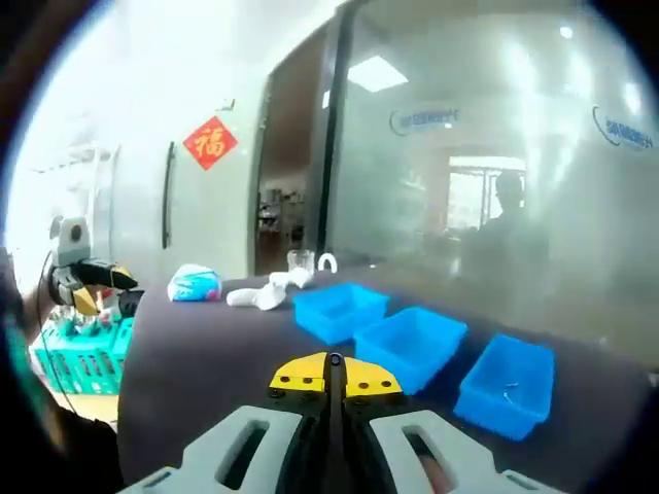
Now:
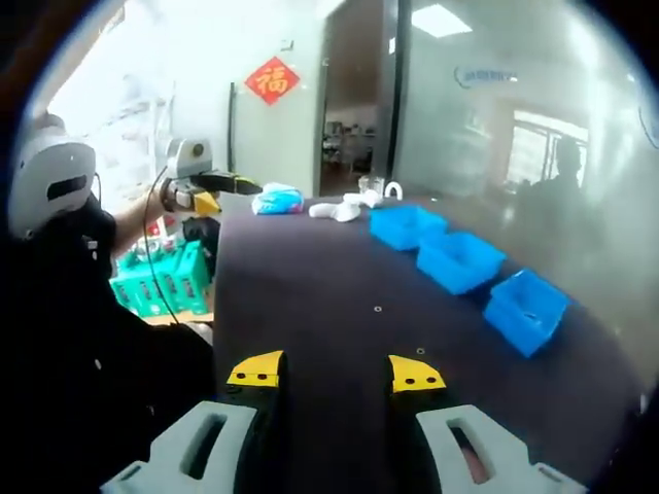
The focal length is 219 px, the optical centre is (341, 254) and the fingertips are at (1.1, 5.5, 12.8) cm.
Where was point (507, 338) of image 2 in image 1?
[488, 428]
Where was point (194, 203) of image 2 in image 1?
[74, 299]
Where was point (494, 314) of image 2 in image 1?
[468, 408]
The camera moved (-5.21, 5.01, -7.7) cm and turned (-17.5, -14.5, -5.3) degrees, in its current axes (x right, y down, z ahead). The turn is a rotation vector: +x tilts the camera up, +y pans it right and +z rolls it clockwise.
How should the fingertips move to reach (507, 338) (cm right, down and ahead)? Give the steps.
Match in image 1: (488, 428)
Lens distortion: too large to triangulate
Depth ≈ 23.2 cm
Right of the camera ≈ 24.1 cm
Down from the camera ≈ 12.2 cm
Offset = (right, down, depth) − fingertips = (24.1, 12.2, 23.2) − (1.1, 5.5, 12.8) = (23.0, 6.7, 10.4) cm
Between the fingers? no
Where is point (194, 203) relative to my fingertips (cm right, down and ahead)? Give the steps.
Match in image 1: (74, 299)
Lens distortion: too large to triangulate
Depth ≈ 24.1 cm
Right of the camera ≈ -19.9 cm
Down from the camera ≈ -6.9 cm
Offset = (right, down, depth) − fingertips = (-19.9, -6.9, 24.1) − (1.1, 5.5, 12.8) = (-21.0, -12.4, 11.3) cm
Between the fingers? no
